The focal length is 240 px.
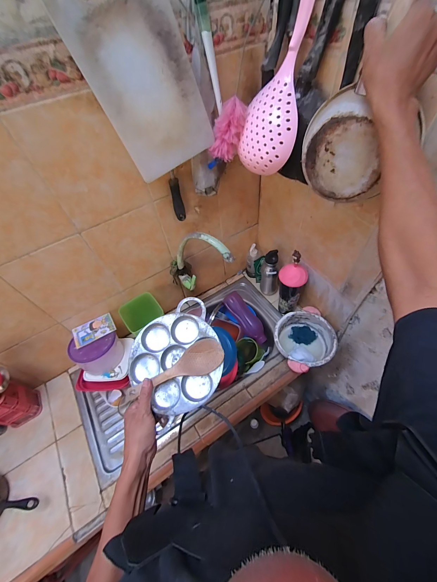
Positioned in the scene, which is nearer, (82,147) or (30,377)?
(82,147)

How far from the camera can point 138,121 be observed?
463 mm

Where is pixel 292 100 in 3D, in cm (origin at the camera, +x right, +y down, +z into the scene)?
(14.6, -37.7, 47.5)

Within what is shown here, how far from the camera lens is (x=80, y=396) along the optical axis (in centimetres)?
80.5

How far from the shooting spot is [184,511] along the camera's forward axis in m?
0.268

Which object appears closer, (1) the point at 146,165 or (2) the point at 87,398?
(1) the point at 146,165

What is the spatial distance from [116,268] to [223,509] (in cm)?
60.4

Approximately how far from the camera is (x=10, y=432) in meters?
0.750

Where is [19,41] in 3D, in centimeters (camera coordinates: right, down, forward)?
(-29.8, -37.3, 36.0)

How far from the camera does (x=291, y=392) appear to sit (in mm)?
1095

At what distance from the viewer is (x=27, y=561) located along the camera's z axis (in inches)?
22.87

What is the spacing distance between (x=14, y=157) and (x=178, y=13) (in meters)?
0.387

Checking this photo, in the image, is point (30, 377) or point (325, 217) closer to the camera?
point (325, 217)

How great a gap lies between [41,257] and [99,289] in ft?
0.591

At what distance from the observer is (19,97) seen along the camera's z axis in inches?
15.27

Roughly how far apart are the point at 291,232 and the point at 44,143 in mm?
652

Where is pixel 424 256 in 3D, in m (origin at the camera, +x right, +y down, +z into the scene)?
(0.247, -0.041, 0.288)

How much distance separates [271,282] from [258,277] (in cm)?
6.4

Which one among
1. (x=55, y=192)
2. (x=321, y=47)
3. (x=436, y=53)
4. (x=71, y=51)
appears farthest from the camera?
(x=55, y=192)

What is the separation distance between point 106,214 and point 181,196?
20.1 centimetres

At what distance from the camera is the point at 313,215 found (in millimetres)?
660

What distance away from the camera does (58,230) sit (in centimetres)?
54.7

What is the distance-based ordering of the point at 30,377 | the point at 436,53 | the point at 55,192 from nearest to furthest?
1. the point at 436,53
2. the point at 55,192
3. the point at 30,377
